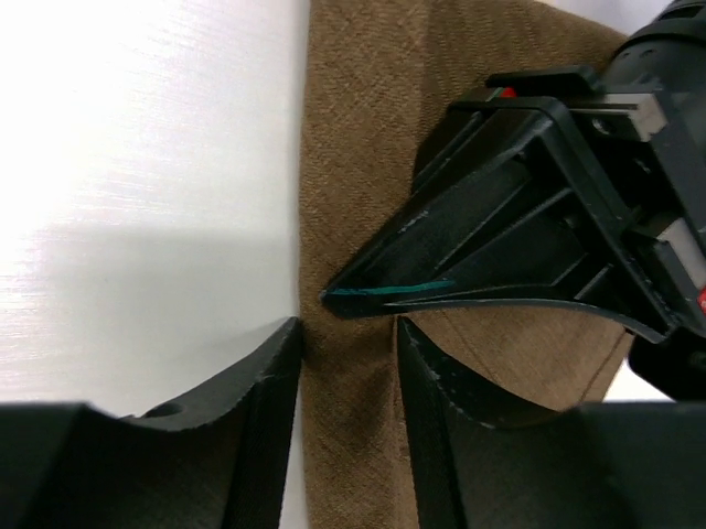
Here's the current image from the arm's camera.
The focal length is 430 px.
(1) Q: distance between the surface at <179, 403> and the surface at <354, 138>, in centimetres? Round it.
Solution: 9
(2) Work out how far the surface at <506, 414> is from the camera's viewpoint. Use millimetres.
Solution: 71
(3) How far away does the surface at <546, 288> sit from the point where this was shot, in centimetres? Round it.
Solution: 14
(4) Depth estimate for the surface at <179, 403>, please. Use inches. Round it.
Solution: 3
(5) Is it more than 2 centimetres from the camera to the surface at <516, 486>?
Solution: Yes
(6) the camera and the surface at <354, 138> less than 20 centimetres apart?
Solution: Yes
